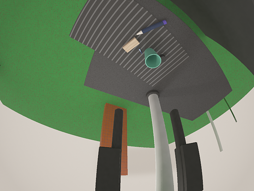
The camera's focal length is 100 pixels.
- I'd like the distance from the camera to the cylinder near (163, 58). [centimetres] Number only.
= 44.3
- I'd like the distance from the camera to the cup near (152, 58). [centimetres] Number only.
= 44.4
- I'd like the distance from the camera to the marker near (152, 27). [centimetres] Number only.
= 34.4
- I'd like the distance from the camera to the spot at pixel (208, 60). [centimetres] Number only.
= 45.5
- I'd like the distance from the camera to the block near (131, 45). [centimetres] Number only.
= 40.4
